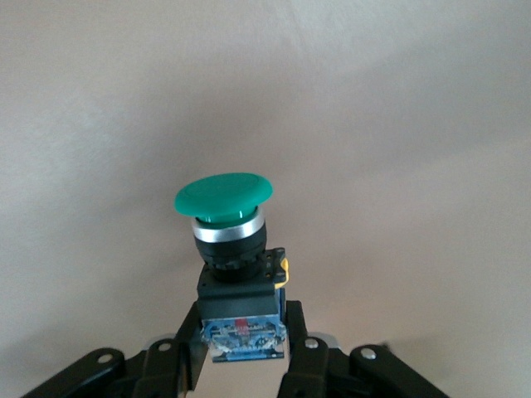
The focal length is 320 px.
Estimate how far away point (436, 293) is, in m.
0.322
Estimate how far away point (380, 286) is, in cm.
31.8
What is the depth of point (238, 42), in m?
0.225
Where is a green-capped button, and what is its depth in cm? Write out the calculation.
Pixel: (227, 198)
Opposite edges: (176, 198), (269, 198)
Span in the image = 269 - 176 = 93 px
Actual span ≈ 3.8 cm
Depth = focal length * actual span / span in the image = 320 * 3.8 / 93 = 13.1 cm
